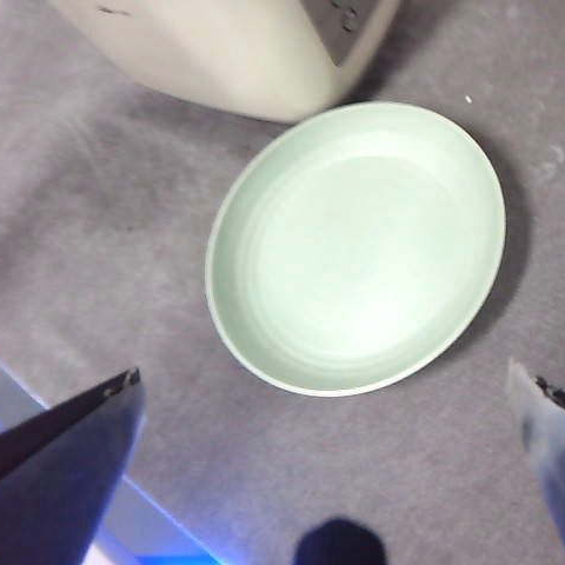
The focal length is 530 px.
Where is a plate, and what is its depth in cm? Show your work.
Location: (354, 247)
Endpoints: (241, 362), (467, 136)
Size in pixels = √((467 - 241)² + (362 - 136)²) = 320 px
True size ≈ 19.5 cm
Distance = focal length × true size / size in pixels = 530 × 19.5 / 320 = 32.3 cm
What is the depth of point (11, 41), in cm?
62.5
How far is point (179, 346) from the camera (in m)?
0.38
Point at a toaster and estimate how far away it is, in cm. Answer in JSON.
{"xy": [268, 59], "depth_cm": 33.1}
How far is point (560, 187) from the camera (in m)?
0.31
